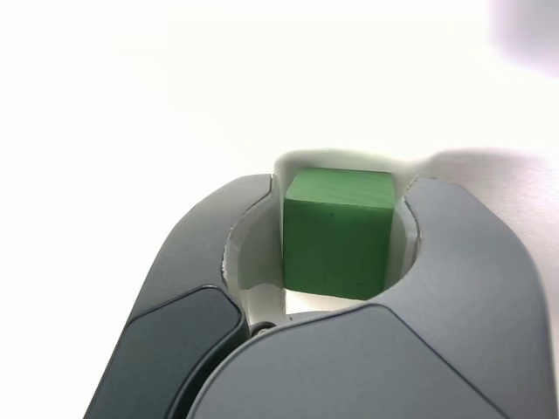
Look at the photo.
Query: Distance between point x=146, y=367 and point x=331, y=117 please
(A) 21.1 cm (B) 44.1 cm (C) 4.8 cm (D) 10.1 cm
Result: (D)
Query: Pick the farther one: point x=118, y=161 or point x=146, y=367.
(A) point x=118, y=161 (B) point x=146, y=367
Result: (A)
Query: Roughly how far is point x=345, y=84 from point x=118, y=161 in the actual scene?
(A) 11.1 cm (B) 5.7 cm (C) 42.3 cm (D) 21.7 cm
Result: (A)
